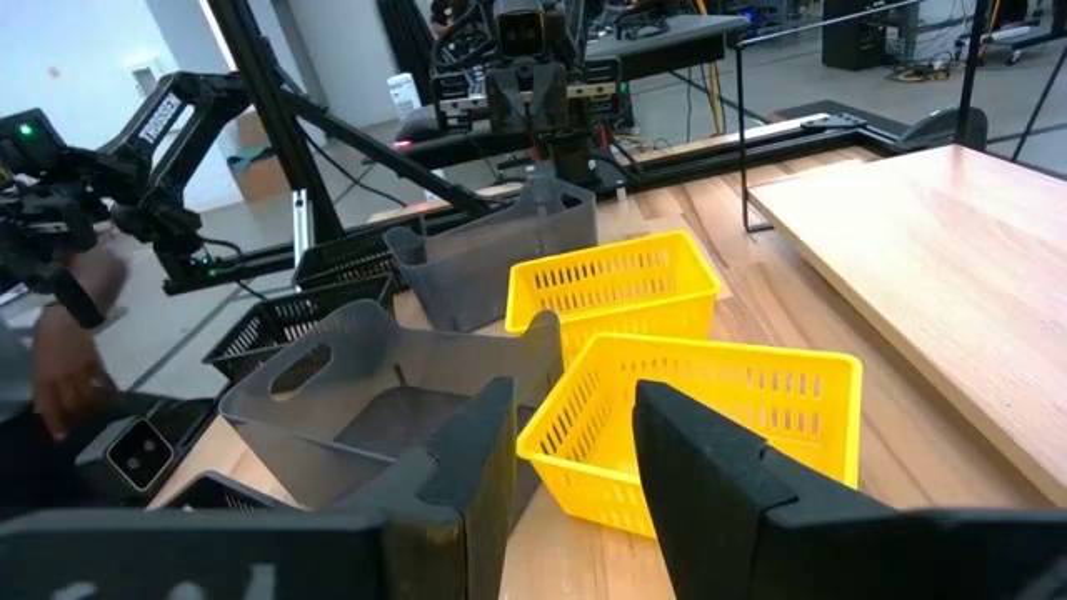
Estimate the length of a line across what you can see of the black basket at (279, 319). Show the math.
Physical size ≈ 18.2 cm
Edge pixels: (204, 362), (392, 277)
Apparent size = √((392 - 204)² + (362 - 277)²) = 206 px
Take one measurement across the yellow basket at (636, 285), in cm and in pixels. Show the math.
Physical size ≈ 15.7 cm
Edge pixels: (506, 321), (715, 279)
Apparent size = √((715 - 506)² + (321 - 279)²) = 213 px
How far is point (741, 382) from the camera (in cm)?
30.4
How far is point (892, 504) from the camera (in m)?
0.264
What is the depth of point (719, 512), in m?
0.071
